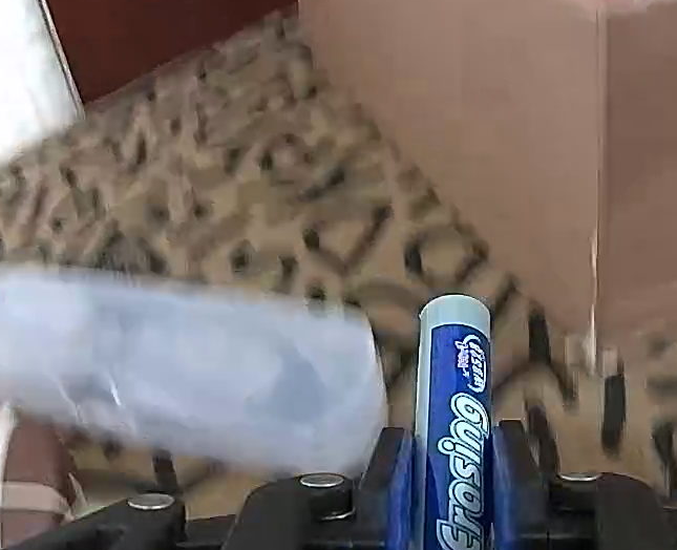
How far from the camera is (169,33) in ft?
1.467

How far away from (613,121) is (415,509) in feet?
0.277

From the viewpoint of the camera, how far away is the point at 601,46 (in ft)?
0.444

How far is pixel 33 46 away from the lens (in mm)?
423

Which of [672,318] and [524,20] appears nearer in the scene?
[524,20]

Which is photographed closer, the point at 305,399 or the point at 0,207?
the point at 305,399

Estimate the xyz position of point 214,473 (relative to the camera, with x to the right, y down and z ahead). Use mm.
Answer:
(-32, 49, 190)

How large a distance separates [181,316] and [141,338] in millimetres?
11

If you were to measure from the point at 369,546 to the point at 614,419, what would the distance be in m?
0.111

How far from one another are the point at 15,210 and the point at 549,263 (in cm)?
25.1

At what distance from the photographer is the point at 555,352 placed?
202 mm

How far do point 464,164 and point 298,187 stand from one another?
0.083m

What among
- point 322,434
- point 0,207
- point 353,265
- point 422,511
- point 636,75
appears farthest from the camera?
point 0,207

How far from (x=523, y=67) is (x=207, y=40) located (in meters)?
0.333

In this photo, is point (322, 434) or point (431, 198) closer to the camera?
point (322, 434)

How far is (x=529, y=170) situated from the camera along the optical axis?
0.186 metres

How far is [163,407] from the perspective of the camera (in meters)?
0.175

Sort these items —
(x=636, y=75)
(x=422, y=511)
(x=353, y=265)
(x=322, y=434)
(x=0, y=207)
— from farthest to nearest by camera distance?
1. (x=0, y=207)
2. (x=353, y=265)
3. (x=322, y=434)
4. (x=636, y=75)
5. (x=422, y=511)

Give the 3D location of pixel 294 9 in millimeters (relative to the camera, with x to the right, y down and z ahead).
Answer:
(-30, -161, 460)

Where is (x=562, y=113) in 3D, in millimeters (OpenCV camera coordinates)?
(47, -34, 159)

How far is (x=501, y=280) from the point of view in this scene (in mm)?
230

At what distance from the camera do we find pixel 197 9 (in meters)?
0.451

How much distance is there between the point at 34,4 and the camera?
412 millimetres
